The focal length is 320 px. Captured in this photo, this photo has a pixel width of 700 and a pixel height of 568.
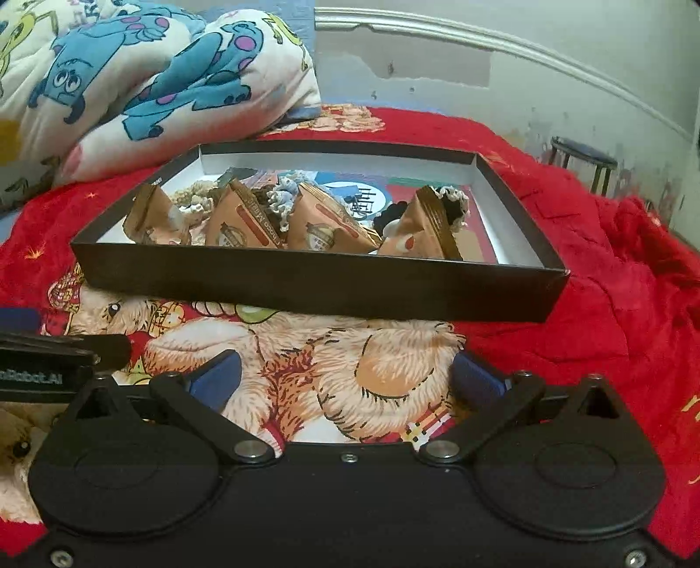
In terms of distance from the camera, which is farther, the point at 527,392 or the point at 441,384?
the point at 441,384

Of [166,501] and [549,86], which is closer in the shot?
[166,501]

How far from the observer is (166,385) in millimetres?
77

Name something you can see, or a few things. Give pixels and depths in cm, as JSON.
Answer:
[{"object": "moulding", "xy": [503, 44], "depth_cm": 99.7}, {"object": "small round stool", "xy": [585, 155], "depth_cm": 90.0}, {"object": "box", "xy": [314, 283], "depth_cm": 16.4}, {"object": "packets", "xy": [243, 223], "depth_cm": 18.7}]

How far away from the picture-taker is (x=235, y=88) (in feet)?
1.306

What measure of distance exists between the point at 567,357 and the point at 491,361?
0.047 metres

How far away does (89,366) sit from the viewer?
0.114 m

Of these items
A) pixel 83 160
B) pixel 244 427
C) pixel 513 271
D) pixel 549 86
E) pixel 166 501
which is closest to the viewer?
pixel 166 501

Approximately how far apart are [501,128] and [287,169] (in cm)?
126.7

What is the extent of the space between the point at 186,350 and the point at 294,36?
615mm

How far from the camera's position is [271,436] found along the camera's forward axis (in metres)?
0.117

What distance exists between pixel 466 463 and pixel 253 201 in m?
0.184

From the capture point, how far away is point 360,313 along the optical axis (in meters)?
0.171

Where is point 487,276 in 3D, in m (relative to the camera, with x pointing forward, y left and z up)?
(0.152, -0.069, -0.001)

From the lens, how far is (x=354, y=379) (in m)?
0.142

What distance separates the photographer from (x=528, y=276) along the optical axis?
0.149 m

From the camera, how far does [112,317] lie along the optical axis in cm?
17.1

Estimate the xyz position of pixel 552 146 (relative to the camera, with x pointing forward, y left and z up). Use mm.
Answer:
(1015, -793, 502)
